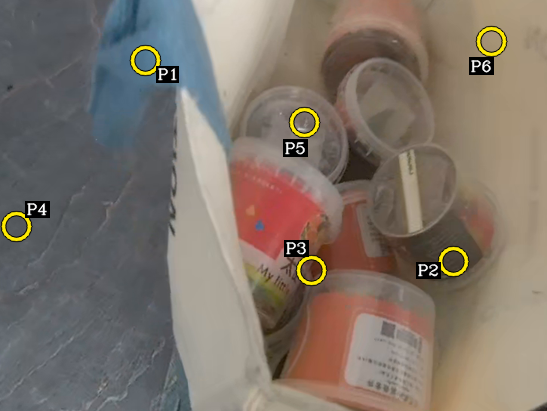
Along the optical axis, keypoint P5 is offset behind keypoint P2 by 4.7 centimetres.
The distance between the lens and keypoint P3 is 26.2 centimetres.
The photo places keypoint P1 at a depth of 13.3 centimetres.
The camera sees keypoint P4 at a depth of 33.6 centimetres.
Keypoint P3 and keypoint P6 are 17.2 centimetres apart.
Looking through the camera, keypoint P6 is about 30.8 centimetres away.
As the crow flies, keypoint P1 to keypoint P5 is 18.4 centimetres.
